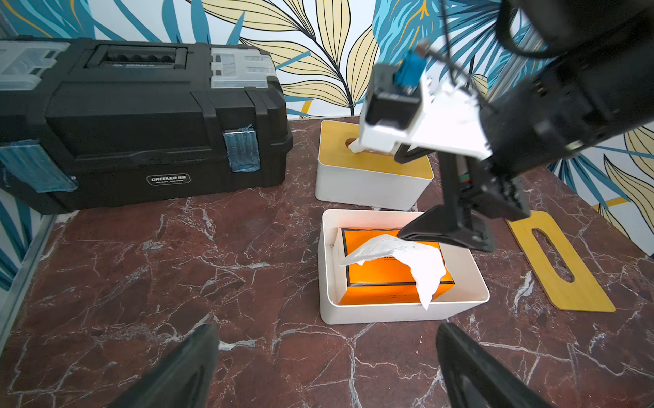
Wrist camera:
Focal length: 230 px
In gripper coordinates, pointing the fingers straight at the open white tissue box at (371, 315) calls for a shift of 62 millimeters to the right and 179 millimeters down.
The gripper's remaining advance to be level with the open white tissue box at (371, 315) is 151 millimeters.
